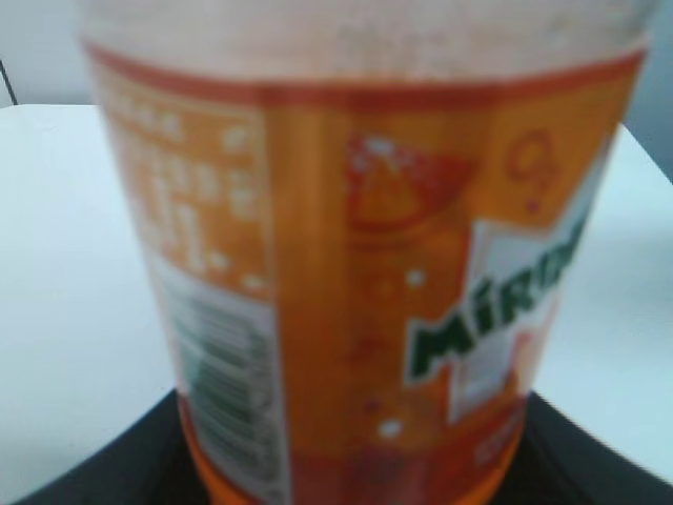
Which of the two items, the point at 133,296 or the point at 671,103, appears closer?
the point at 133,296

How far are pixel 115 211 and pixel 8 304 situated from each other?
0.097 metres

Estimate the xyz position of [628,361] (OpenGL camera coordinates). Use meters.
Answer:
(0.129, -0.056, -0.231)

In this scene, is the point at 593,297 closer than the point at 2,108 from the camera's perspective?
Yes

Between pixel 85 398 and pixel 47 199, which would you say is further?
pixel 47 199

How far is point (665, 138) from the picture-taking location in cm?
50.2

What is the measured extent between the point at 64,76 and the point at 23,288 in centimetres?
33.8

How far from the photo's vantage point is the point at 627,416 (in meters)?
0.208

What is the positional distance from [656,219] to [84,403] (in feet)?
1.081

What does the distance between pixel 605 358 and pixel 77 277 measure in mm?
280

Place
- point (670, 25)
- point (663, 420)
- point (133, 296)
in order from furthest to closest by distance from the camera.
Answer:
point (670, 25), point (133, 296), point (663, 420)

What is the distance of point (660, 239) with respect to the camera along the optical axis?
0.991ft

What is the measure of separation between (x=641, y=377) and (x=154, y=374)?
21.5 cm

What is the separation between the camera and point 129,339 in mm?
259

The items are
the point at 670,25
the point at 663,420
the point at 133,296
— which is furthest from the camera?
the point at 670,25

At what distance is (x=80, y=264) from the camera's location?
311mm

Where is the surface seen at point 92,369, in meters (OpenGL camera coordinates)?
(-0.114, -0.062, -0.243)

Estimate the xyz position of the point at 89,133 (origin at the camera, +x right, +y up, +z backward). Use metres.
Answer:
(-0.224, 0.093, -0.474)

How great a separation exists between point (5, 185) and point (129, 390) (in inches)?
9.98

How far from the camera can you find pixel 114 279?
0.981 feet

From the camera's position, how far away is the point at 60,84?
0.554 metres

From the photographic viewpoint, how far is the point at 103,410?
0.732 ft

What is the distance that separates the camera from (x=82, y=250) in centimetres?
32.4
